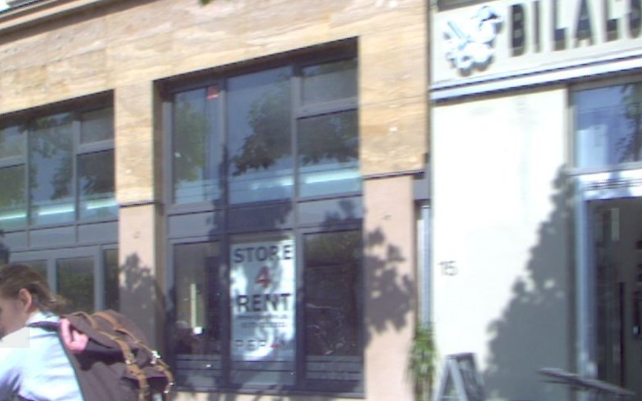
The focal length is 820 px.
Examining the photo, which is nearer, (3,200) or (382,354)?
(382,354)

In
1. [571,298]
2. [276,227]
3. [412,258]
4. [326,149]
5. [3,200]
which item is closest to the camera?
[571,298]

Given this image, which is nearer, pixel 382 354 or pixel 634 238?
pixel 382 354

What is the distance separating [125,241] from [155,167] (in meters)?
1.11

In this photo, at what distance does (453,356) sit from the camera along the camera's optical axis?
885cm

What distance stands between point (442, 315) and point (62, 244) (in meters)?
6.35

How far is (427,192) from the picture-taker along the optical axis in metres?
9.40

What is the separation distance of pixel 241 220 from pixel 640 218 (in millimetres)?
6202

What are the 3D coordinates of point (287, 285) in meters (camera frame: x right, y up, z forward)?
(-0.44, -1.04, 10.38)

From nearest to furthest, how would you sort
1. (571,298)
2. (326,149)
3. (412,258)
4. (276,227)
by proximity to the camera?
(571,298)
(412,258)
(276,227)
(326,149)

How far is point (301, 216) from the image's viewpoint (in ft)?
34.0

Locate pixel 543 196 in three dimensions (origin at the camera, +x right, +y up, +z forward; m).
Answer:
(2.30, 0.02, 8.63)

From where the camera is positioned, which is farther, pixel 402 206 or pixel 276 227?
pixel 276 227

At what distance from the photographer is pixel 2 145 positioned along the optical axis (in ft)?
45.4

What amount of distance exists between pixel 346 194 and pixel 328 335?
9.51 m

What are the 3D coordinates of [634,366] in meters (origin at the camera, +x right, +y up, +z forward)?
(4.81, -2.45, 12.47)

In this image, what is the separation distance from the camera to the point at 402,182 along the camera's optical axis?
31.2 feet

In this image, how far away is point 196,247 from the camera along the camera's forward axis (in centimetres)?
1175

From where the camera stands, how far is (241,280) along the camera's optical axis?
10.8m

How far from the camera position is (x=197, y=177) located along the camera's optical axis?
39.6 feet

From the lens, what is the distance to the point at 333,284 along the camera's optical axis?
19.2 m

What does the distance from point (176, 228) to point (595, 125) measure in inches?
219

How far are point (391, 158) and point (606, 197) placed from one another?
239cm
